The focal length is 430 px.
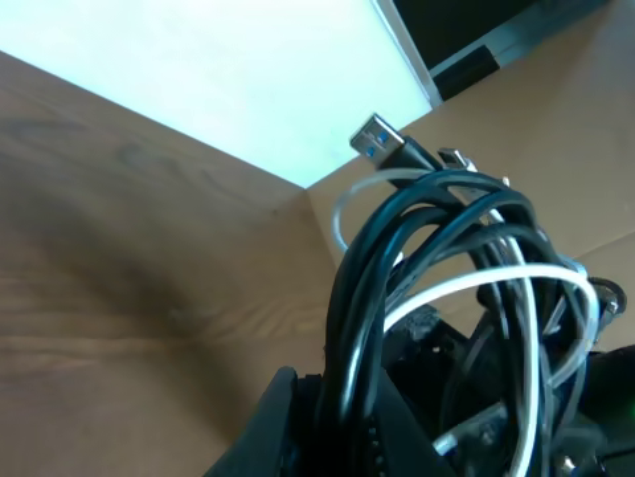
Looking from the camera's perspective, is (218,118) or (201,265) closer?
(201,265)

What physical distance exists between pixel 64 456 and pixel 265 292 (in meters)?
0.391

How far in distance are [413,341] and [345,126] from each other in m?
0.694

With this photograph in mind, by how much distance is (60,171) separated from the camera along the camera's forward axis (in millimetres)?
468

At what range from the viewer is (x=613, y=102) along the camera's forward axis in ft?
2.528

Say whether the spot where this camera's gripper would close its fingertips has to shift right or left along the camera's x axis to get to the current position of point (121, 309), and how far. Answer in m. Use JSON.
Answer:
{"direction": "left", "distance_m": 0.206}

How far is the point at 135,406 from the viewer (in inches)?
16.34

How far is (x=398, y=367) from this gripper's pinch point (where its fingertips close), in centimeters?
16.9

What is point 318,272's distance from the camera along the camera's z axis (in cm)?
92.0

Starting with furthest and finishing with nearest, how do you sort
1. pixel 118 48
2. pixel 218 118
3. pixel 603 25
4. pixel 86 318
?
pixel 603 25, pixel 218 118, pixel 118 48, pixel 86 318

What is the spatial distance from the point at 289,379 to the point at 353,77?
72.6 centimetres

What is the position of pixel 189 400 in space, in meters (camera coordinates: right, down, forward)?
(-0.139, 0.177, 0.473)

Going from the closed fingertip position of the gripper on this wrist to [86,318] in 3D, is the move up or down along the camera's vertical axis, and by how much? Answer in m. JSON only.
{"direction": "down", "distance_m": 0.042}

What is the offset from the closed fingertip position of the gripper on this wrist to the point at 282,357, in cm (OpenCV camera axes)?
(-5.6, 14.8, 56.9)

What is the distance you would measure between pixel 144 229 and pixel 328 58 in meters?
0.381

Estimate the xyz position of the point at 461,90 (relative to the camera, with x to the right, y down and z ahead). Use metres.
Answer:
(0.309, -0.317, 0.912)

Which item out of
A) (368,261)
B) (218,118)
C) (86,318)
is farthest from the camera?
(218,118)

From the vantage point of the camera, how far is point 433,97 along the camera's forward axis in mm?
900

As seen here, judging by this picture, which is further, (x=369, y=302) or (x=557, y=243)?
(x=557, y=243)

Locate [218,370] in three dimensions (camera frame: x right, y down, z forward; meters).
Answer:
(-0.121, 0.163, 0.535)

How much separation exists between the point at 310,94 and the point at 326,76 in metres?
0.047

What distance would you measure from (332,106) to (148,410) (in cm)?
58.7

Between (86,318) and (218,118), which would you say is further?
(218,118)

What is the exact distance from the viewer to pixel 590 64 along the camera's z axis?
79.1 centimetres

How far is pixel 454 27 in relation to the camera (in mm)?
834

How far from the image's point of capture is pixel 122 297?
461mm

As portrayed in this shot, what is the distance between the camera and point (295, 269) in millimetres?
840
